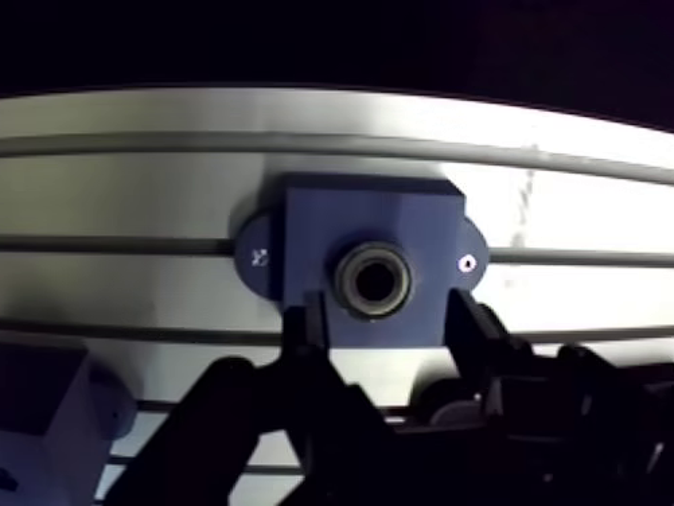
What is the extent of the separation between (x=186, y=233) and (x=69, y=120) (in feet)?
0.25

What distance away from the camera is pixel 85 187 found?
217 mm

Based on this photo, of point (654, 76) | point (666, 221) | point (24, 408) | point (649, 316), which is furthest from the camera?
point (649, 316)

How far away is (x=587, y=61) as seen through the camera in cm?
22.1

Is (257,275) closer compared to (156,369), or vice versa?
(257,275)

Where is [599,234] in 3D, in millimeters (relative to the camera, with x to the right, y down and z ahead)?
(140, -10, 251)

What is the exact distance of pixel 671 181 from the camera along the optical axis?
0.25 m

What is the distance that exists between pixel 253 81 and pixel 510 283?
16.0 centimetres

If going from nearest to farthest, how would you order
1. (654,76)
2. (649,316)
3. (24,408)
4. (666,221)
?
1. (24,408)
2. (654,76)
3. (666,221)
4. (649,316)

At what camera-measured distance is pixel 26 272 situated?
0.760 feet

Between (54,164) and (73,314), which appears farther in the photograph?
(73,314)

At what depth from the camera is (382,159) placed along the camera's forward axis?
22.5cm

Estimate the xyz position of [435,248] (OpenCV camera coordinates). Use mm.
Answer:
(42, -2, 217)

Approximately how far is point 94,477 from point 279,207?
0.593 ft

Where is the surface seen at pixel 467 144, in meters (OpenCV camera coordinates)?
(0.061, -0.050, 0.230)

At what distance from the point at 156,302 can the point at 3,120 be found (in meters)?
0.12

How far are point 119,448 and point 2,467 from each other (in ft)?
0.31

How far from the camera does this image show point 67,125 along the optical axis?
8.06 inches

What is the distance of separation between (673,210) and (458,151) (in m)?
0.14

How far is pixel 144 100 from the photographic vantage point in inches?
8.06

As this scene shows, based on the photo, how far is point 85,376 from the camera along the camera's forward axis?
24.6 cm

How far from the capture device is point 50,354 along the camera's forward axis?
0.24 m

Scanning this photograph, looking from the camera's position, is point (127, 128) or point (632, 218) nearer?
point (127, 128)
